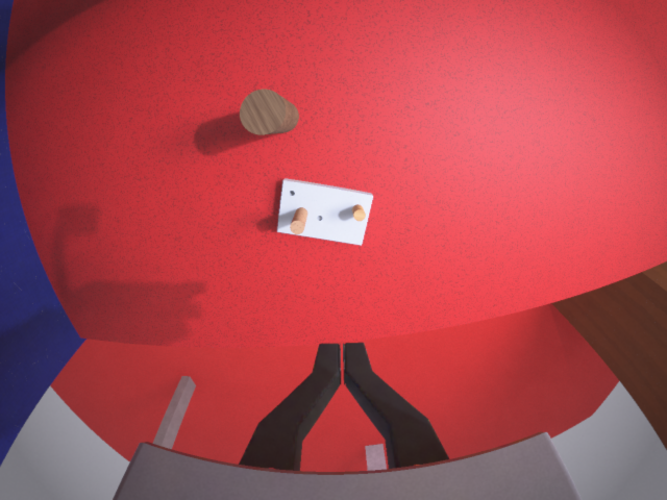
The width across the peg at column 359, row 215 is 0.011 m.
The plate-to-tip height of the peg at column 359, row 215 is 0.017 m.
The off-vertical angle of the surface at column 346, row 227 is 90 deg.
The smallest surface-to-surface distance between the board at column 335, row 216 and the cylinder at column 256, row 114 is 0.043 m.
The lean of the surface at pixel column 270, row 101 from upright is 90 deg.
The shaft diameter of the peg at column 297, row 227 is 0.012 m.
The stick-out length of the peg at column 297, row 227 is 0.039 m.
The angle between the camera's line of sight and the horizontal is 65 deg.
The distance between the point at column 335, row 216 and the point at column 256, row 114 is 0.126 m.
